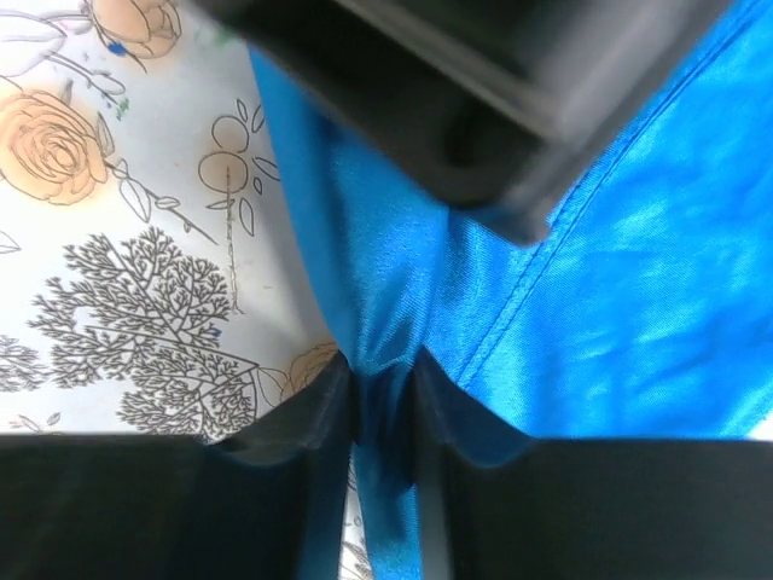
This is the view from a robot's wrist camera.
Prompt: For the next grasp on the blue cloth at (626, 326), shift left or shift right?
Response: Hmm, right.

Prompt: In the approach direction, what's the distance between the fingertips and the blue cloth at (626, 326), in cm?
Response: 1.7 centimetres ahead.

